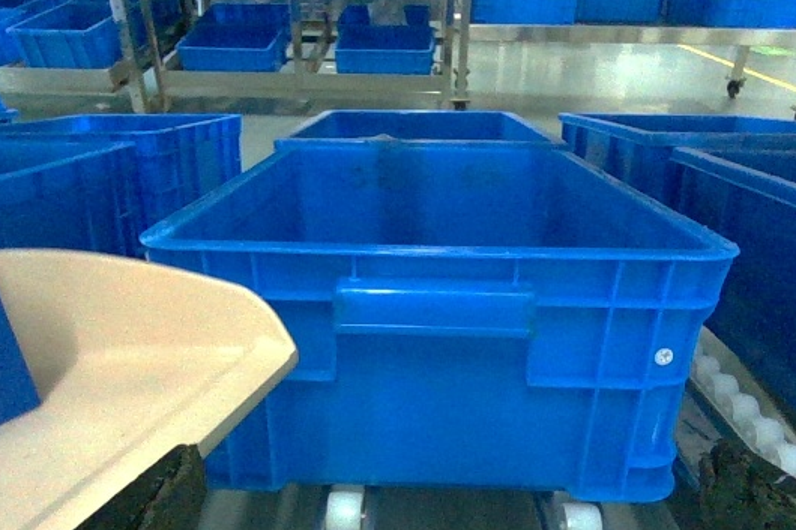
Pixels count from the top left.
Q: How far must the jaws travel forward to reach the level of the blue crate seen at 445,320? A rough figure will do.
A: 20 cm or so.
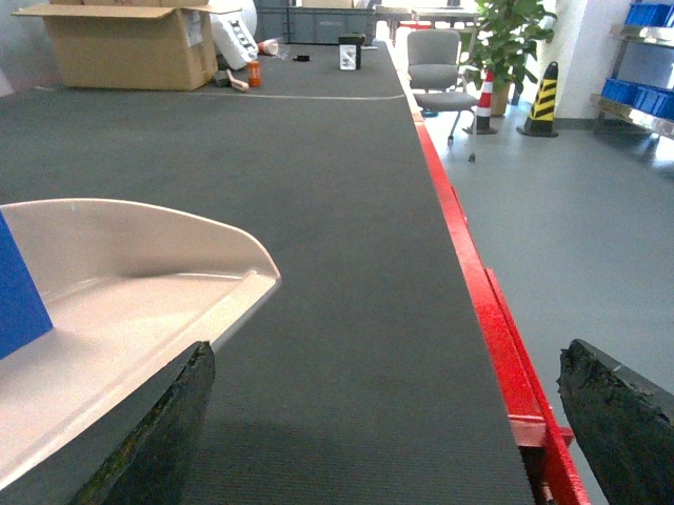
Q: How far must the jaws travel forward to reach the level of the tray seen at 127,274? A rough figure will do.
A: 18 cm or so.
